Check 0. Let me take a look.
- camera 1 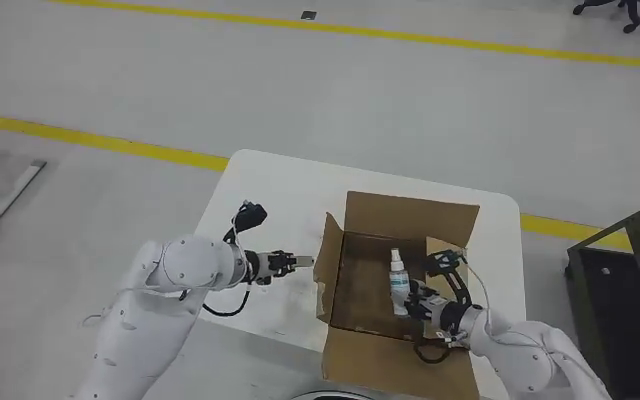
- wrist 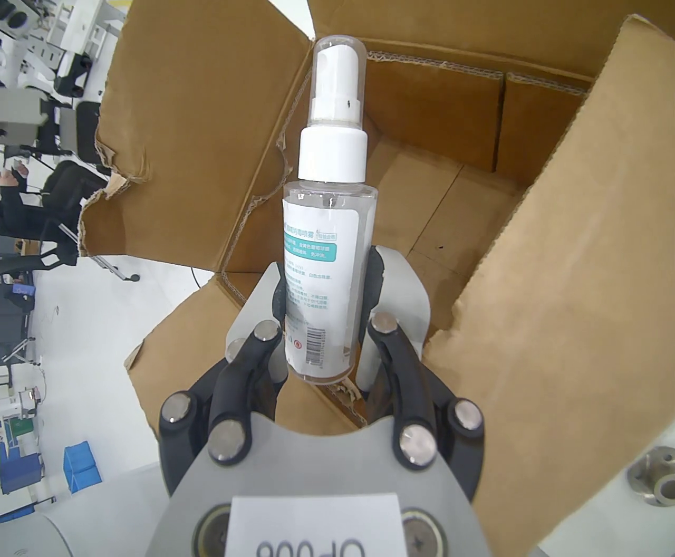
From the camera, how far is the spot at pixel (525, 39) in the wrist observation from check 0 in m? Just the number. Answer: 0.113
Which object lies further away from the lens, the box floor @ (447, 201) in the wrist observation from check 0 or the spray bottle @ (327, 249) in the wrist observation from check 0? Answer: box floor
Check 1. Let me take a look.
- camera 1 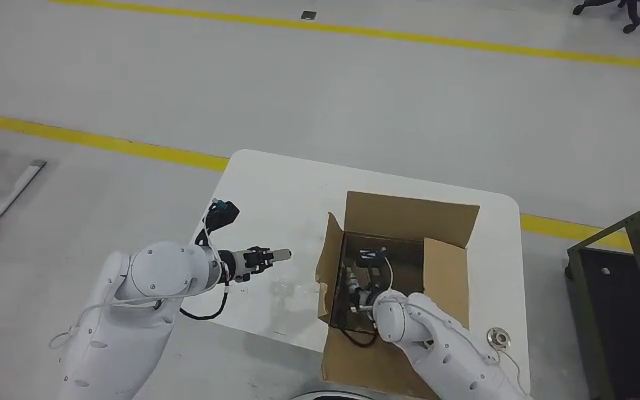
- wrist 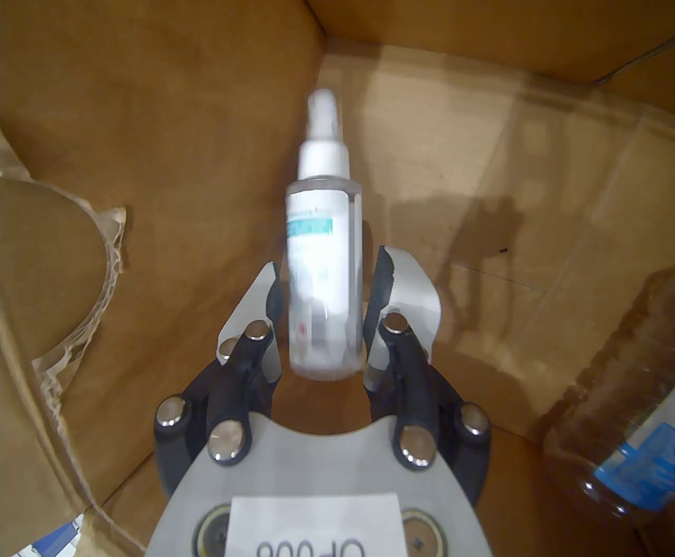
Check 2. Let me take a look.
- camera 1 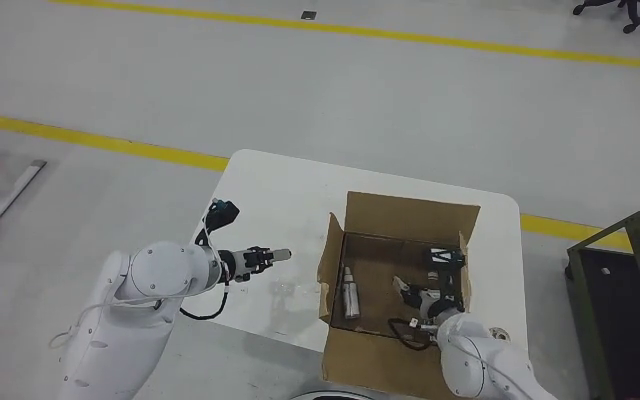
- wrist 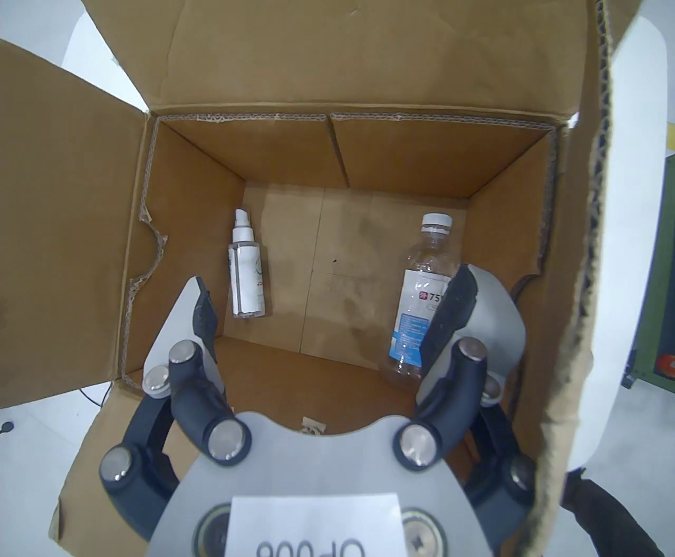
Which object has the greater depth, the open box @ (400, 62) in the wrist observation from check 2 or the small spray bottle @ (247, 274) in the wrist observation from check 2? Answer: small spray bottle
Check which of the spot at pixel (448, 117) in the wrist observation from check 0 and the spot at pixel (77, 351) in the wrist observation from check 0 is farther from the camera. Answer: spot at pixel (77, 351) in the wrist observation from check 0
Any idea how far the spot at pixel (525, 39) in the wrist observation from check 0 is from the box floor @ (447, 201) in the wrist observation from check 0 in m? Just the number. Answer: 0.183
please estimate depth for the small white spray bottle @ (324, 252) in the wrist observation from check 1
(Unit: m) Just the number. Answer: 0.102
